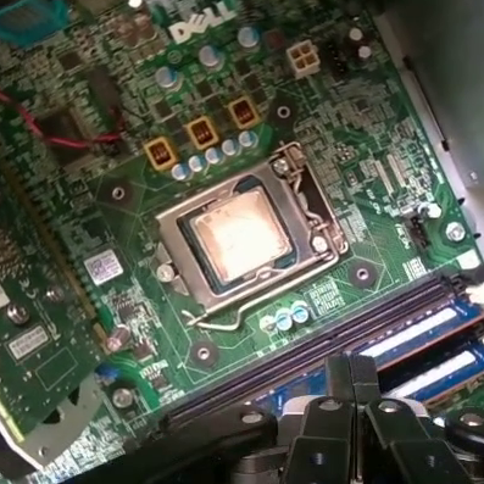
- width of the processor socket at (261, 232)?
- 6.8 centimetres
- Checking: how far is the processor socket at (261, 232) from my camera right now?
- 19.6 centimetres
